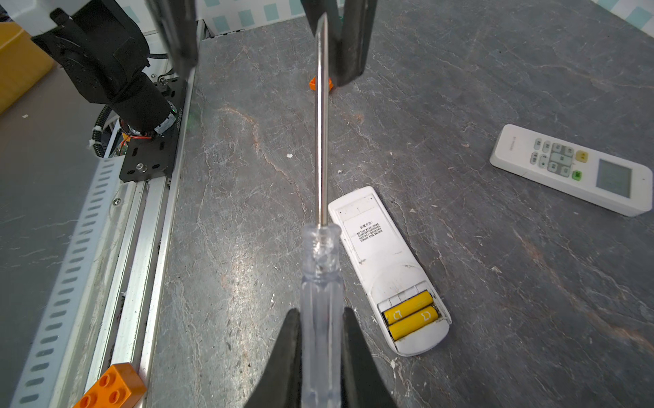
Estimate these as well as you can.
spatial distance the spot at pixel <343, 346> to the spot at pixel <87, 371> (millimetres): 291
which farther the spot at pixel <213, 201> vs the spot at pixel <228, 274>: spot at pixel <213, 201>
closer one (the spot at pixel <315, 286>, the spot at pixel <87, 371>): spot at pixel <315, 286>
